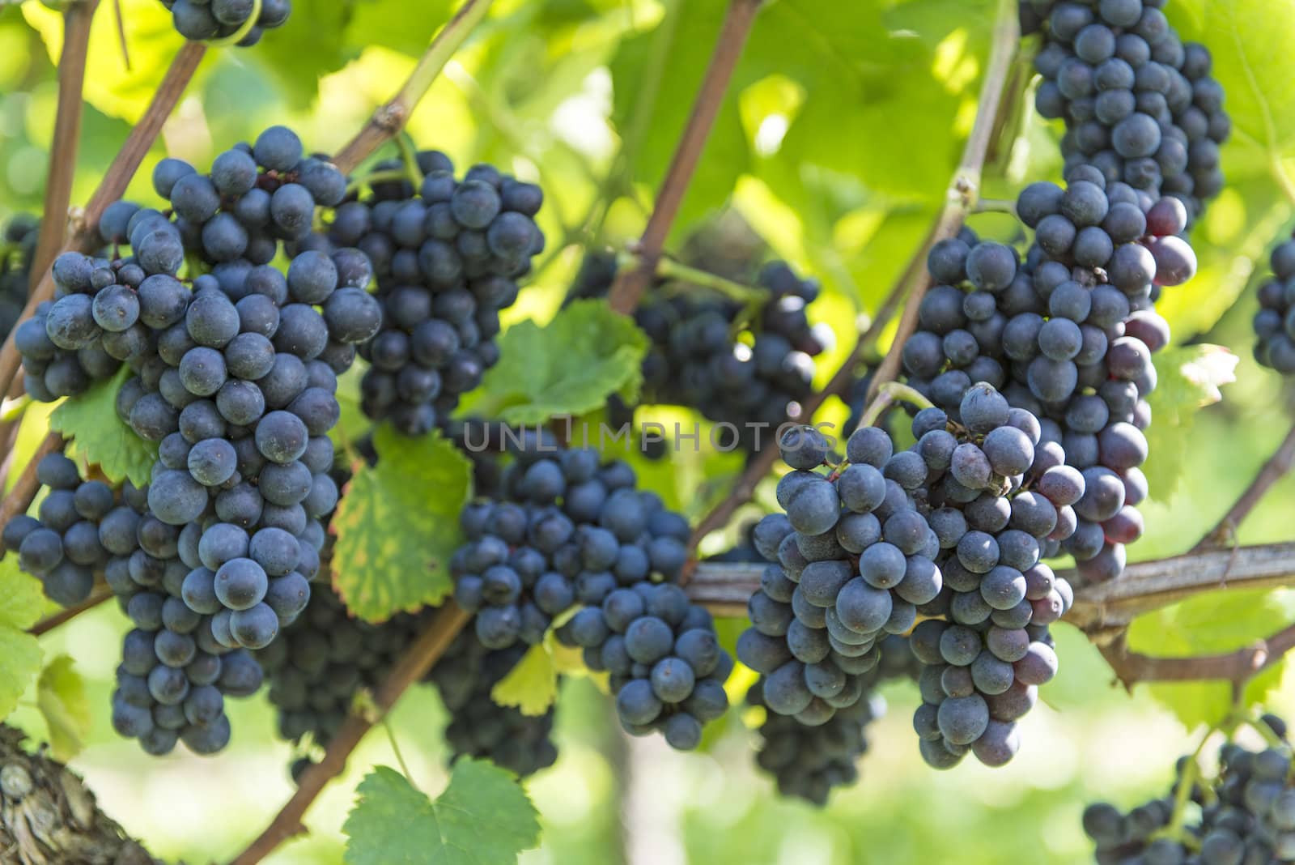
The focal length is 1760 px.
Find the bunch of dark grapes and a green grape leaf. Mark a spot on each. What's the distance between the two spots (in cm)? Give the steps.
Bunch of dark grapes: at (250, 432), depth ≈ 48.6 cm
Green grape leaf: at (399, 526), depth ≈ 58.4 cm
Offset across the image ≈ 4.1 cm
Depth offset = 58.4 − 48.6 = 9.8 cm
Total distance = √(offset across the image² + depth offset²) = √(4.1² + 9.8²) = 10.6 cm
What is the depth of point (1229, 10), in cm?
57.0
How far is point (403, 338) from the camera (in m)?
0.553
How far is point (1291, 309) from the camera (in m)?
0.583
